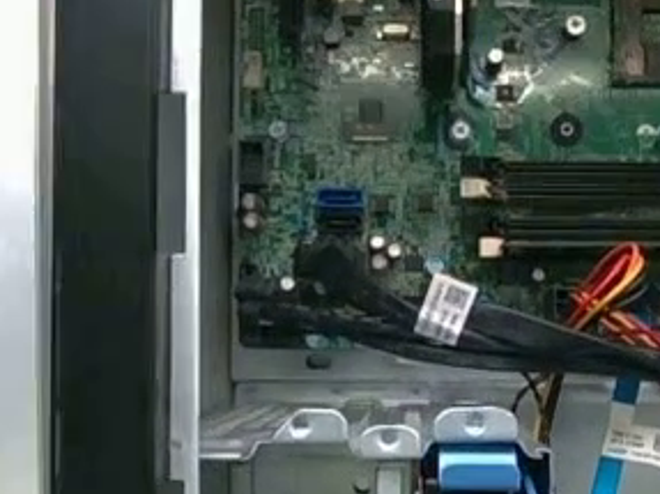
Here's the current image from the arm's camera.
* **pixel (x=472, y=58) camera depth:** 13 in.
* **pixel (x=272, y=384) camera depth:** 13 in.
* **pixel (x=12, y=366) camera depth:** 14 in.
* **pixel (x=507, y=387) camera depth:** 13 in.
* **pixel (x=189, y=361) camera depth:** 7 in.
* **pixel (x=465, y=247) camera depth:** 13 in.
